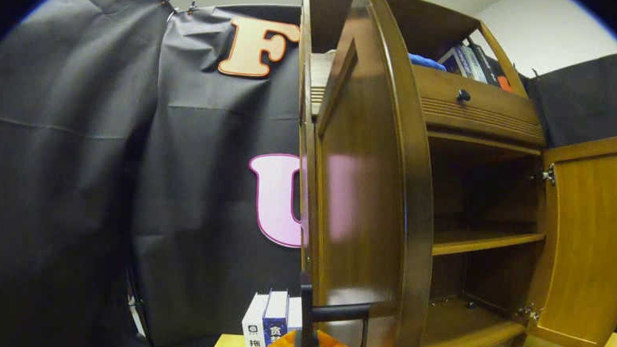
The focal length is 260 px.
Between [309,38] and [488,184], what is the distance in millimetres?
642

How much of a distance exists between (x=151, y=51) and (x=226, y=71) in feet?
0.838

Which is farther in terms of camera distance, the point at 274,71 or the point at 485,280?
the point at 274,71

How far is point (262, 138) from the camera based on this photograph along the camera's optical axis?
0.717 meters

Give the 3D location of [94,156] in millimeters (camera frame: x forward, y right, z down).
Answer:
(344, -388, -60)

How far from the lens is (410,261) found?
105 mm

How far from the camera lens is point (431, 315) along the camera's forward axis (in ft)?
1.891

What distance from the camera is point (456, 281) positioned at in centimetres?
68.5

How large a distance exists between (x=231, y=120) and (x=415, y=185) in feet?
2.118

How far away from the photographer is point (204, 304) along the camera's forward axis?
21.77 inches

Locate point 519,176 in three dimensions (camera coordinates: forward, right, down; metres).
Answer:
(0.482, 0.534, -0.023)

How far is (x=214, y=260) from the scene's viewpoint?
60.1 centimetres

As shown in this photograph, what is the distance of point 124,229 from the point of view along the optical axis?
41.9 centimetres

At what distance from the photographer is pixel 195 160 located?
592 mm

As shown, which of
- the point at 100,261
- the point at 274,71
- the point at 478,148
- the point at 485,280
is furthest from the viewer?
the point at 274,71

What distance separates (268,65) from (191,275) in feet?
2.462

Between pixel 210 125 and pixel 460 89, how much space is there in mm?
594

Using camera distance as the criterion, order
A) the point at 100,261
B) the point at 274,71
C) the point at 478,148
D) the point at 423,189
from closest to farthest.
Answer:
1. the point at 423,189
2. the point at 100,261
3. the point at 478,148
4. the point at 274,71

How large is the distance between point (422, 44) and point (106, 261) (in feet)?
3.692

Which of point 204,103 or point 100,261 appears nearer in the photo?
point 100,261

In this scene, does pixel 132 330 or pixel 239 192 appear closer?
pixel 132 330

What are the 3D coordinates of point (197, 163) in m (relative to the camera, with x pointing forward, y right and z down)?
(0.596, -0.276, -0.036)

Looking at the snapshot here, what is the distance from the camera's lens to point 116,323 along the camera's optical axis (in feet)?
1.110
